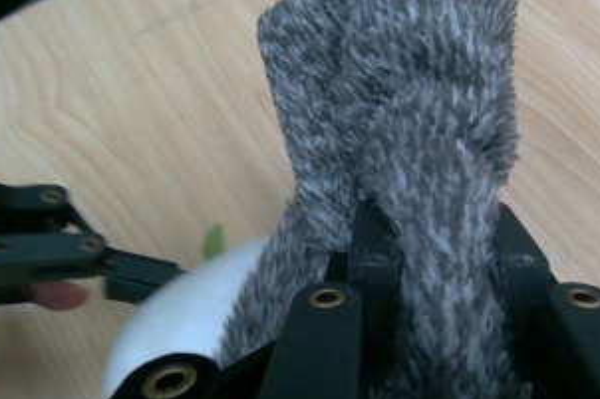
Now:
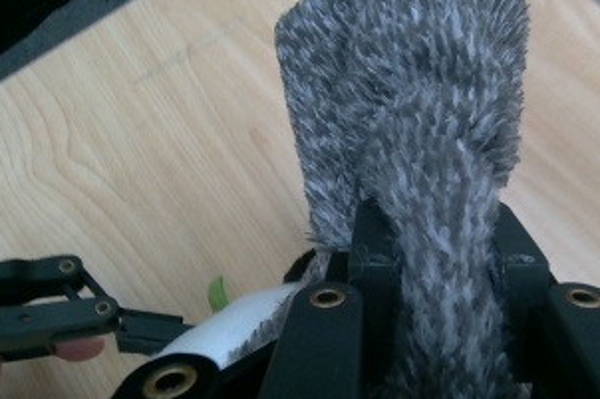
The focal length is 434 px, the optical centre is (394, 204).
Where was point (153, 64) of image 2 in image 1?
[154, 18]
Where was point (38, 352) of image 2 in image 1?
[14, 297]
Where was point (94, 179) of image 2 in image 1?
[84, 133]
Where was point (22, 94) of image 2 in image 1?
[10, 42]
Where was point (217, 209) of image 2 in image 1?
[216, 169]
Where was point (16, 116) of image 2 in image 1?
[2, 63]
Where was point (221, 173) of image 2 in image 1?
[222, 132]
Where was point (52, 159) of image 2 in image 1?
[40, 110]
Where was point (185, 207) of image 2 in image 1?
[182, 165]
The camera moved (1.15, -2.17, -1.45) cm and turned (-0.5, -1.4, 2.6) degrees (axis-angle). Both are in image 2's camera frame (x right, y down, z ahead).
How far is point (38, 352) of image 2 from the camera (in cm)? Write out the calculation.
In image 1: (14, 297)
Lens distortion: small
Without the rotation = (14, 297) rotated by (0.5, 1.4, -2.6) degrees = (37, 308)
Parallax in y = 308 − 352 = -44 px
Pixels from centre = 308 − 204 = 104 px
Depth = (focal length × move down − pixels from centre × move ahead) / parallax = (434 × (-2.17) − 104 × (-1.45)) / (-44) = (-941.78 − (-150.8)) / (-44) = -790.98 / (-44) = 18.0 cm
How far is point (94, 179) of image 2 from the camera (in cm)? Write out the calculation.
In image 1: (84, 133)
Lens distortion: small
Without the rotation = (84, 133) rotated by (0.5, 1.4, -2.6) degrees = (96, 144)
Parallax in y = 144 − 179 = -35 px
Pixels from centre = 144 − 204 = -60 px
Depth = (focal length × move down − pixels from centre × move ahead) / parallax = (434 × (-2.17) − (-60) × (-1.45)) / (-35) = (-941.78 − 87) / (-35) = -1028.78 / (-35) = 29.4 cm
